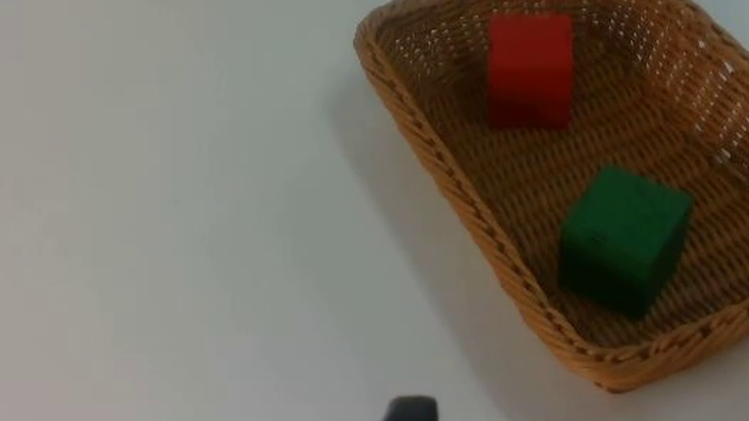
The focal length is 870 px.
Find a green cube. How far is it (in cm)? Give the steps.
Pixel: (624, 231)
Edge pixels: (595, 300), (648, 179)
Size in the image = √((648 - 595)² + (300 - 179)²) = 132 px
Actual size ≈ 6.8 cm
Distance from the camera = focal length × actual size / size in the image = 870 × 6.8 / 132 = 44.8 cm
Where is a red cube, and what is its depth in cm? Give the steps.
Pixel: (530, 70)
Edge pixels: (531, 16), (531, 125)
Size in the image = 125 - 16 = 109 px
Actual size ≈ 6.6 cm
Distance from the camera = focal length × actual size / size in the image = 870 × 6.6 / 109 = 52.7 cm
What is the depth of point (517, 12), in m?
0.58
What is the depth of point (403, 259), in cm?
49.6
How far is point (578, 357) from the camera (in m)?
0.38
